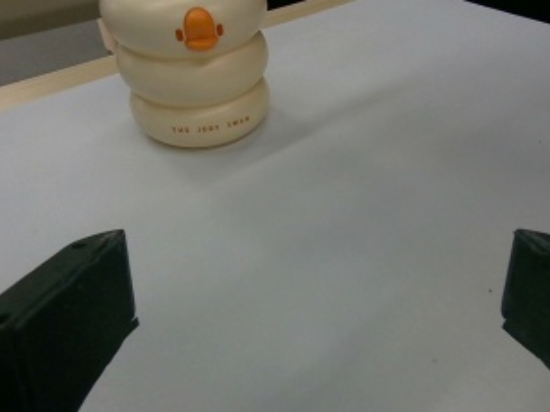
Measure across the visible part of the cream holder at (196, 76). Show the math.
Real size ≈ 9.3 cm
Edges: (120, 74), (264, 74)
Size in pixels = 264 - 120 = 144 px
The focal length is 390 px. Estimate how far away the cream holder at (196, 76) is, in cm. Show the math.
Distance = focal length · real size / size in pixels = 390 · 9.3 / 144 = 25.2 cm
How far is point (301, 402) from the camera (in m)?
0.164
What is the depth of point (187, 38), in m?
0.217
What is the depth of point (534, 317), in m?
0.078
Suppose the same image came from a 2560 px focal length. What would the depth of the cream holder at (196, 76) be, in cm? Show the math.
Distance = focal length · real size / size in pixels = 2560 · 9.3 / 144 = 165.3 cm
